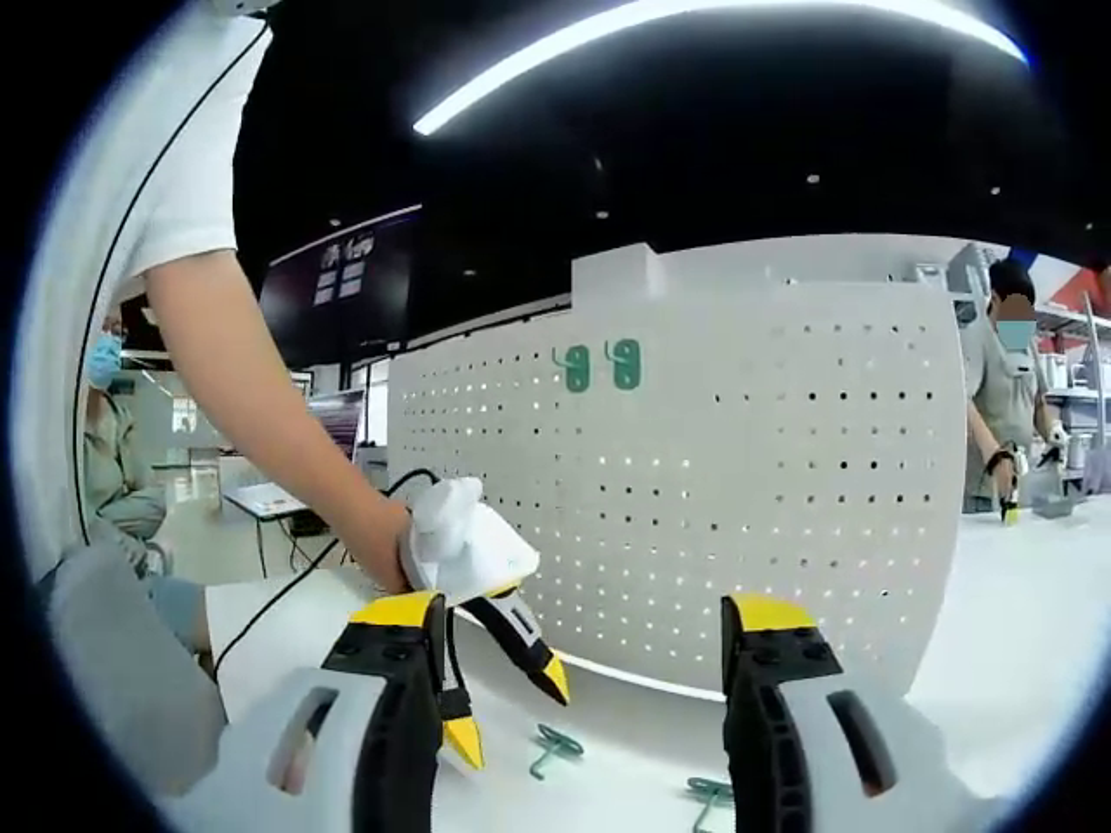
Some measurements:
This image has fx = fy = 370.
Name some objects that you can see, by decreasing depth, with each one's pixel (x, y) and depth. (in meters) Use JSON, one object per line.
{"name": "black television screen", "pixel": [342, 295], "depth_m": 0.687}
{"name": "green metal hook", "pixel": [575, 363], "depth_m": 0.347}
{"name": "green metal hook", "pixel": [625, 356], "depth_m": 0.320}
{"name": "white pegboard", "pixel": [804, 443], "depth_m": 0.239}

